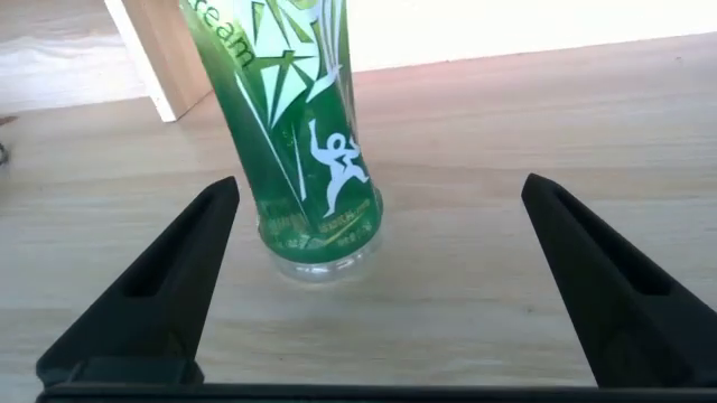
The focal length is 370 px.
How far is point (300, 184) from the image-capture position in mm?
166

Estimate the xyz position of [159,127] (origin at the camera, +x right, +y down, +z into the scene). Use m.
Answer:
(-0.242, -0.093, 0.444)

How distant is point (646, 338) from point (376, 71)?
46.5 centimetres

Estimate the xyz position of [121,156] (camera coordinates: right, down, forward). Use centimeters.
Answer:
(-25.2, -5.0, 38.7)

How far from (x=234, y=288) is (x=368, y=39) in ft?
1.225

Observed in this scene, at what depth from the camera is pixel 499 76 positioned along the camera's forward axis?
411 millimetres

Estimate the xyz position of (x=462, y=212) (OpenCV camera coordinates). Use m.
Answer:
(0.067, 0.006, 0.237)

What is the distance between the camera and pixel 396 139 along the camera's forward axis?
32.8 centimetres

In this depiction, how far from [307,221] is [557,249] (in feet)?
0.361

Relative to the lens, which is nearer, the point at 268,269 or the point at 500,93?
the point at 268,269

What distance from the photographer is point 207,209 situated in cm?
10.1

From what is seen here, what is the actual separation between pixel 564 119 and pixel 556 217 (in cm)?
25.5

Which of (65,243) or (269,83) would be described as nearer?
(269,83)

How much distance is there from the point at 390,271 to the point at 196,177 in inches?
8.36

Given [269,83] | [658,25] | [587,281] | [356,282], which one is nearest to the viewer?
[587,281]

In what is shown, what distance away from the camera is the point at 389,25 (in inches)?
17.85

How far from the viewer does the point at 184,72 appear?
18.44 inches

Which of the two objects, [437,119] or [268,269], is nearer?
[268,269]

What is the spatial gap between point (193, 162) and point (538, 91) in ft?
1.141

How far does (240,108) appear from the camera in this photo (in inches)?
5.86

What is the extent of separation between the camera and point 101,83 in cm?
54.2

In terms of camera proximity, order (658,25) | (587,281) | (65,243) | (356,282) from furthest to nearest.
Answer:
1. (658,25)
2. (65,243)
3. (356,282)
4. (587,281)

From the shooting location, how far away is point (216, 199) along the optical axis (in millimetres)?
105
